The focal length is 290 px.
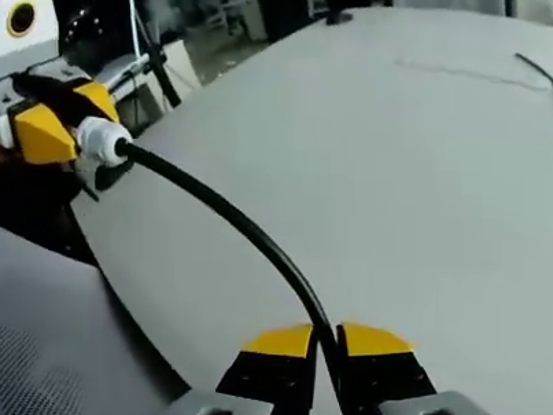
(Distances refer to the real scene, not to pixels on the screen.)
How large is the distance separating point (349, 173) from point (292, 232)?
0.093 metres

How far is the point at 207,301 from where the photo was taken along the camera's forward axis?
25.0cm

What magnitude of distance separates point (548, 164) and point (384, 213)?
20.7 cm

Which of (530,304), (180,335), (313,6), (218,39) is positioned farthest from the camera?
(218,39)

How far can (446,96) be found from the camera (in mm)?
353

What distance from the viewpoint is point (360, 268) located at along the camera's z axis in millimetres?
226

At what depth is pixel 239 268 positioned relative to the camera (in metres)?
0.266

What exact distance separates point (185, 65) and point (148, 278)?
1931 millimetres

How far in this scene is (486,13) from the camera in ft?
2.123

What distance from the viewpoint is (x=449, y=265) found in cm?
19.7

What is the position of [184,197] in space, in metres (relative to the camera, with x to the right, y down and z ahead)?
(-0.122, -0.012, 0.373)

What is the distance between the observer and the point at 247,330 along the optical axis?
22.0 centimetres

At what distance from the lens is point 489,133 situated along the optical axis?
0.901ft

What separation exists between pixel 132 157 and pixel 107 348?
231mm

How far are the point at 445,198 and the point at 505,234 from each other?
2.74 inches

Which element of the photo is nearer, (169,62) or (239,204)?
(239,204)

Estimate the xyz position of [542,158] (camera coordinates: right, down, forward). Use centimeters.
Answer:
(29.6, -4.9, 22.0)

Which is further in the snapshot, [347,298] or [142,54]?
[142,54]

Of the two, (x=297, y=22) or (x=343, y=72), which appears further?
(x=297, y=22)

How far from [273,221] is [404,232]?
127 millimetres

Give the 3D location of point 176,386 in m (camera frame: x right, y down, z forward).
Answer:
(-0.092, 0.157, 0.209)

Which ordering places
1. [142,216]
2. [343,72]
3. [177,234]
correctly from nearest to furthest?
[177,234] → [142,216] → [343,72]

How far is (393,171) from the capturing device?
0.288 m
